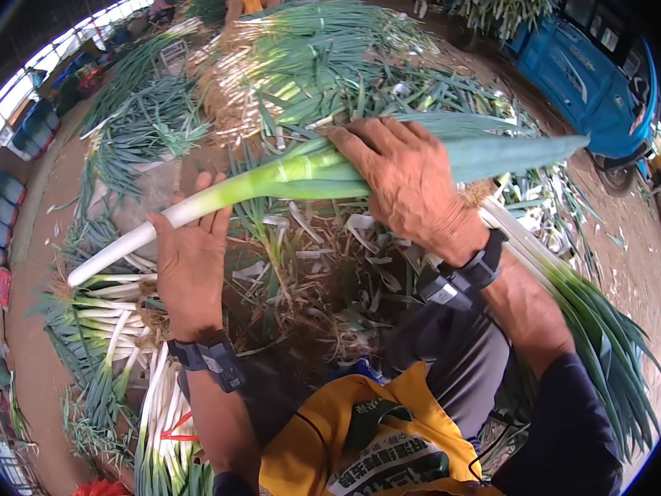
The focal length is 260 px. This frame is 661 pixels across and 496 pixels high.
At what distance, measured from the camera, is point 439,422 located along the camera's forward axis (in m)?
0.34

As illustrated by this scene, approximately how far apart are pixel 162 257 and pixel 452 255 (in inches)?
11.32

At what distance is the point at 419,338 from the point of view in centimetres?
59.3

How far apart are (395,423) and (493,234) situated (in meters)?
0.36

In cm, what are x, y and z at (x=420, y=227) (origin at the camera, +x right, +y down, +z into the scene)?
(8.3, -1.8, 22.4)

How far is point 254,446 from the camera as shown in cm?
26.9

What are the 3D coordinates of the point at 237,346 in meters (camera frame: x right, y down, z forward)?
(-0.309, 0.333, 0.773)

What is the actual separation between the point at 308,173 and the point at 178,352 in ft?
0.80

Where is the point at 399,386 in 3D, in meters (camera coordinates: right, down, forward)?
(0.150, 0.295, 0.473)

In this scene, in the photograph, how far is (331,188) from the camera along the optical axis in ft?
0.79

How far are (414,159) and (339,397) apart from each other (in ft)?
1.46

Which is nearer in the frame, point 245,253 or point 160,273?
point 160,273

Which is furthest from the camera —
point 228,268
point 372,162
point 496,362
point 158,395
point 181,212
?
point 228,268

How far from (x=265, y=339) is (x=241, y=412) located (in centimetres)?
54.1

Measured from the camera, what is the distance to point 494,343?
34.6 cm

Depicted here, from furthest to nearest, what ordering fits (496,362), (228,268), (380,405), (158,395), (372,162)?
(228,268)
(158,395)
(380,405)
(496,362)
(372,162)

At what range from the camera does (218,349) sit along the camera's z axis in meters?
0.21

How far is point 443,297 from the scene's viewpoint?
0.835 feet

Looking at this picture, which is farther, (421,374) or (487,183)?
(487,183)

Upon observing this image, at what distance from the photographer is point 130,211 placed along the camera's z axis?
1039mm

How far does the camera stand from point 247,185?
0.23 metres

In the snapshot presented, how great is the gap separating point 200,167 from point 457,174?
46.19 inches

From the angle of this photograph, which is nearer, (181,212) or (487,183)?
(181,212)
